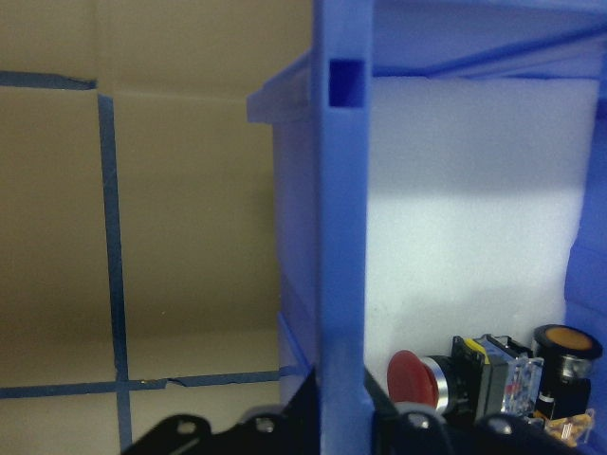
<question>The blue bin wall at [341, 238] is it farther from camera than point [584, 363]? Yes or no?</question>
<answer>No</answer>
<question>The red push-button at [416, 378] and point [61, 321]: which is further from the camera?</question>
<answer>Point [61, 321]</answer>
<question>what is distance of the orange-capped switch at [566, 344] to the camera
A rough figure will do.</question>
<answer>28 cm</answer>
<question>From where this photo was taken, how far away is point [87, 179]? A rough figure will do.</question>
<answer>32 cm</answer>
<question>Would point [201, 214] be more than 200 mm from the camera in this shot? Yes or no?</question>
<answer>Yes</answer>
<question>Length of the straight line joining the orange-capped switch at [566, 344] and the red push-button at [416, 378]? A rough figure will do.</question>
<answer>10 cm</answer>
